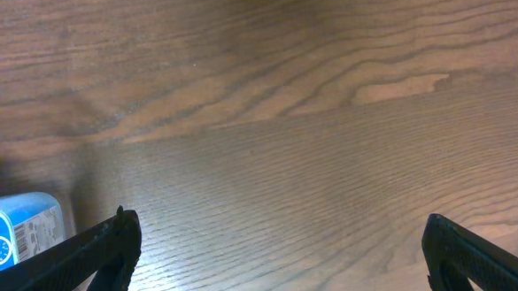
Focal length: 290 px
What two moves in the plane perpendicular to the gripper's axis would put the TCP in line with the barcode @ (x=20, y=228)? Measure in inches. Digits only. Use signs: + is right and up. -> (-6.9, -2.7)
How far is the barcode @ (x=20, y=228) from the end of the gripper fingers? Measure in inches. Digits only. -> 7.9
